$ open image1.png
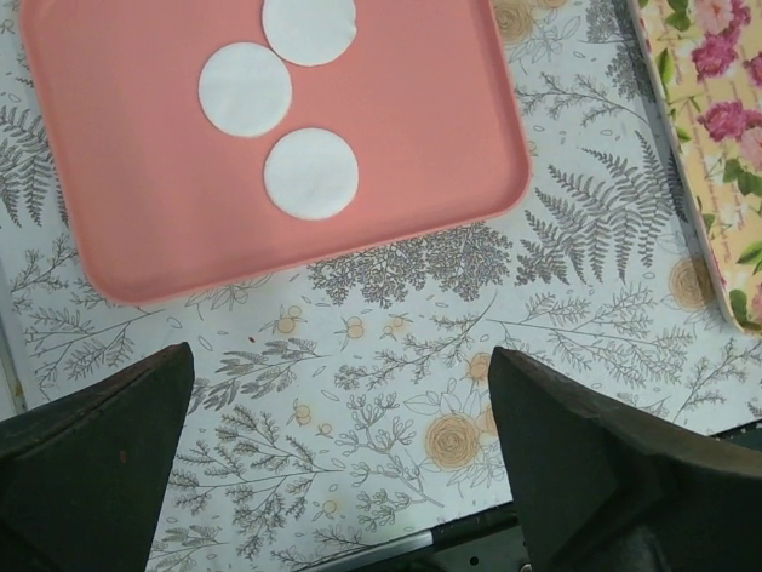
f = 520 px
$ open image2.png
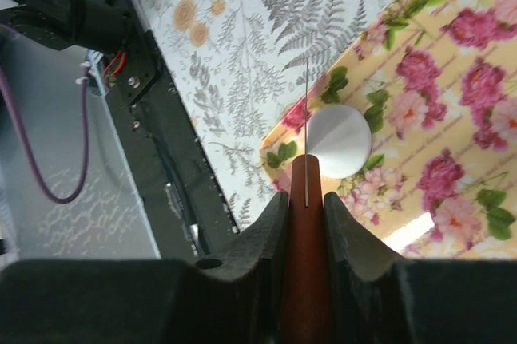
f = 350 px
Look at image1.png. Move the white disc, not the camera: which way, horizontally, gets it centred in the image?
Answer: Right
